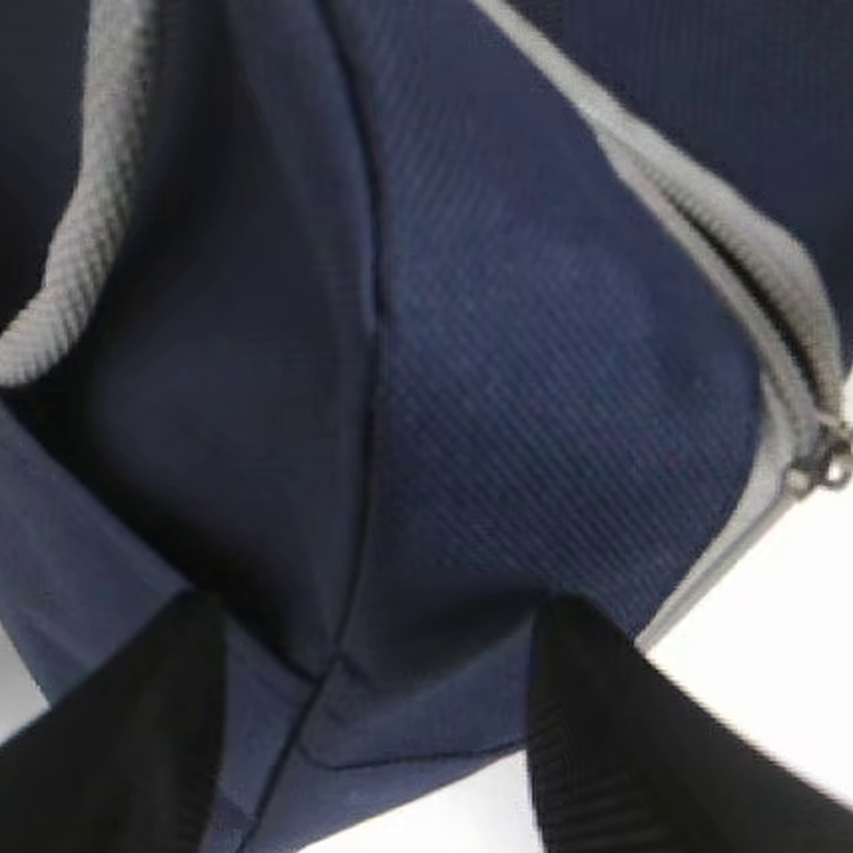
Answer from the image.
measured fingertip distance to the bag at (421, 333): 2 in
